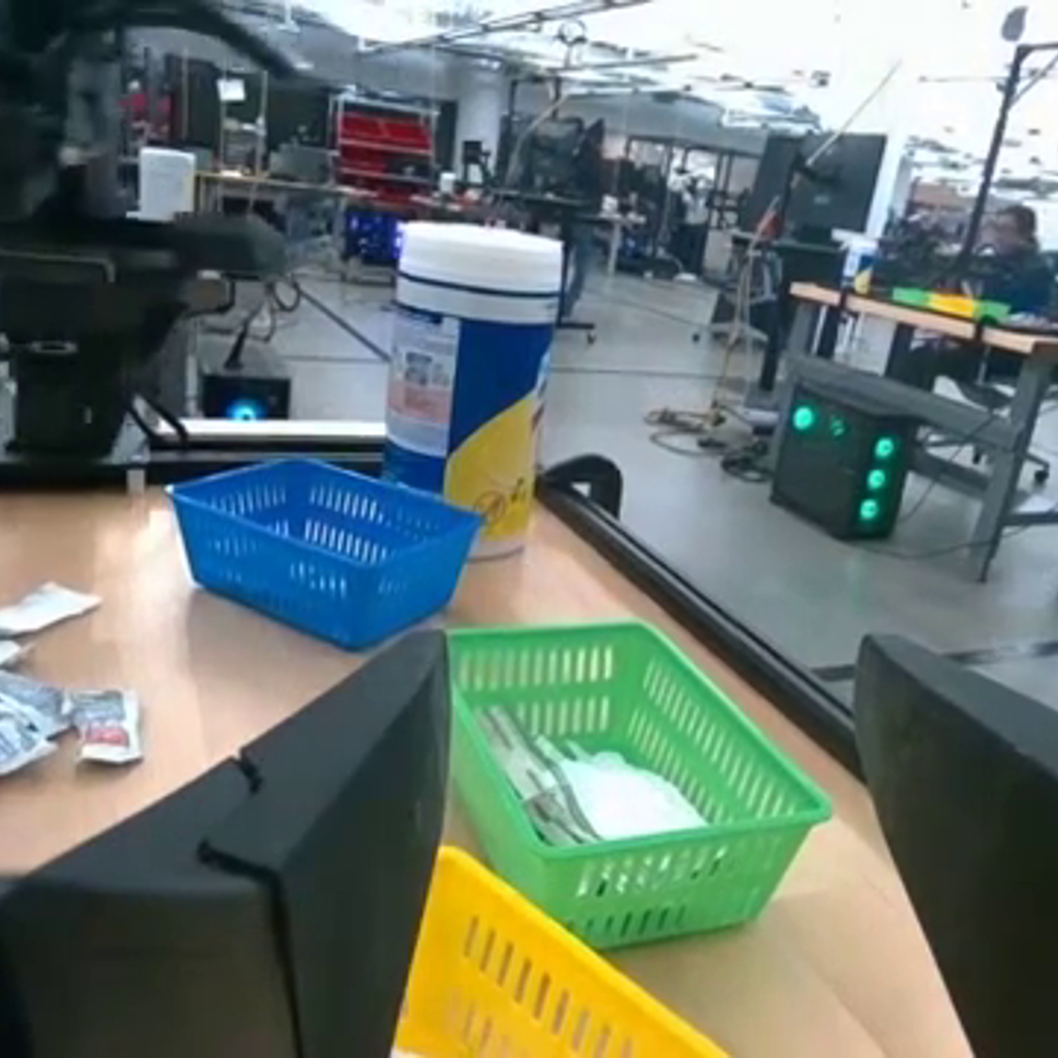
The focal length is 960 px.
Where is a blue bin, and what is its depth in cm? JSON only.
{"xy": [357, 530], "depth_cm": 64.3}
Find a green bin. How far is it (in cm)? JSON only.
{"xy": [598, 686], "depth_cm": 45.4}
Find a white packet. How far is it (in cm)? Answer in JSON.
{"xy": [101, 709], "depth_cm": 43.5}
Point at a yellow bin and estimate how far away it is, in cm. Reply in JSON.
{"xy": [512, 994], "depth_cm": 26.7}
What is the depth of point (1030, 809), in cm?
7.1
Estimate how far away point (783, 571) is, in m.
2.789
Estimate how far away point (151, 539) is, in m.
0.625
